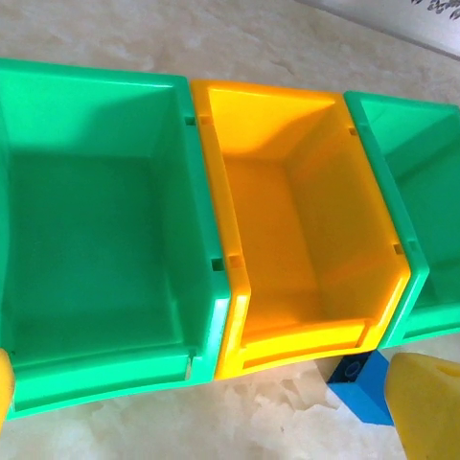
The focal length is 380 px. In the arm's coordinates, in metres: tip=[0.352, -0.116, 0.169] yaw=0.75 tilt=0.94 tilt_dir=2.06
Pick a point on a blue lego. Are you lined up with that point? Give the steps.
Blue lego: pixel (356, 380)
Where the gripper would land if lowered vertically: (121, 390)
Error right in the picture ~ 0.153 m
Error up in the picture ~ 0.009 m
Picture right, in the arm's axes = (cos(yaw), sin(yaw)) = (cos(0.75), sin(0.75)) = (0.732, 0.682)
Picture up, in the arm's axes = (-sin(yaw), cos(yaw)) = (-0.682, 0.732)
Move = error right * picture right + error up * picture up = 0.153 * (0.732, 0.682) + 0.009 * (-0.682, 0.732) = (0.106, 0.111) m
Target = tip + move = (0.352, -0.116) + (0.106, 0.111) = (0.458, -0.005) m
Distance to move = sqrt(0.106**2 + 0.111**2) = 0.153 m
Lined up (within 0.02 m)? 0.153 >= 0.02, so no
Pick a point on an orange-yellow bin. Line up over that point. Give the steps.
Orange-yellow bin: pixel (315, 261)
Where the gripper would land if lowered vertically: (121, 390)
Error right in the picture ~ 0.149 m
Error up in the picture ~ 0.100 m
Picture right, in the arm's axes = (cos(yaw), sin(yaw)) = (cos(0.75), sin(0.75)) = (0.732, 0.682)
Picture up, in the arm's axes = (-sin(yaw), cos(yaw)) = (-0.682, 0.732)
Move = error right * picture right + error up * picture up = 0.149 * (0.732, 0.682) + 0.100 * (-0.682, 0.732) = (0.041, 0.175) m
Target = tip + move = (0.352, -0.116) + (0.041, 0.175) = (0.393, 0.059) m
Distance to move = sqrt(0.041**2 + 0.175**2) = 0.180 m
Already lined up (within 0.02 m)? 0.180 >= 0.02, so no
